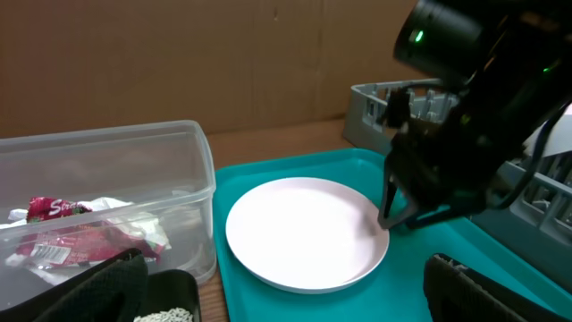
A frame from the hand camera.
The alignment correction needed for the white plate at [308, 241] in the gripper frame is 3 cm to the right and 16 cm down.
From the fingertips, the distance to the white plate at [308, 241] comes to 25 cm.
